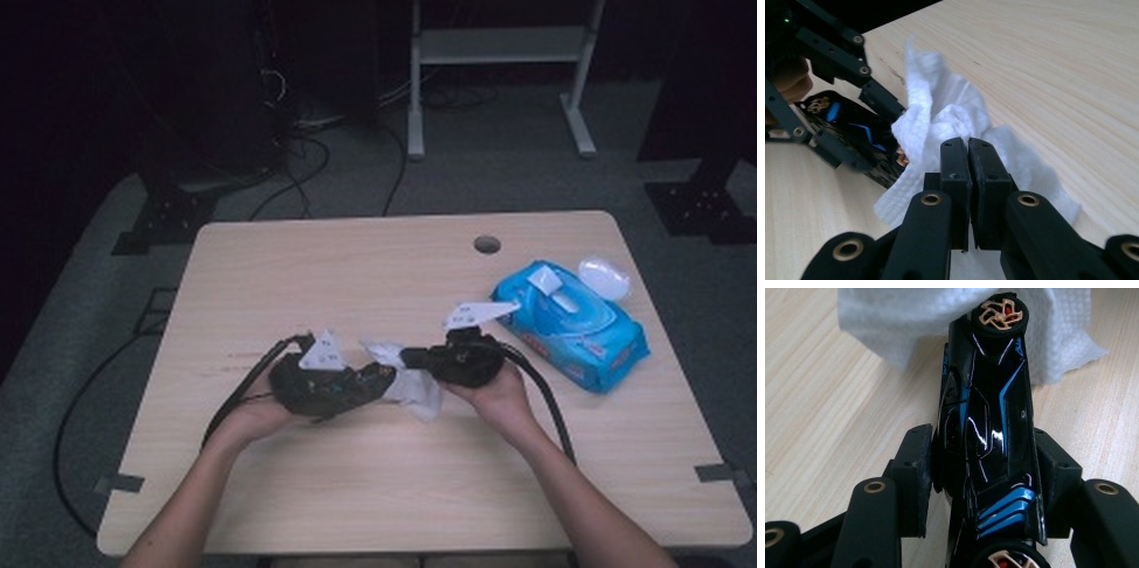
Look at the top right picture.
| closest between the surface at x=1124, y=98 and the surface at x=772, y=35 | the surface at x=772, y=35 |
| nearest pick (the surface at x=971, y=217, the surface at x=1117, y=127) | the surface at x=971, y=217 |
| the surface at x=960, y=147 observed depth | 9.7 cm |
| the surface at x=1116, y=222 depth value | 14.9 cm |
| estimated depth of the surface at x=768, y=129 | 14.1 cm |
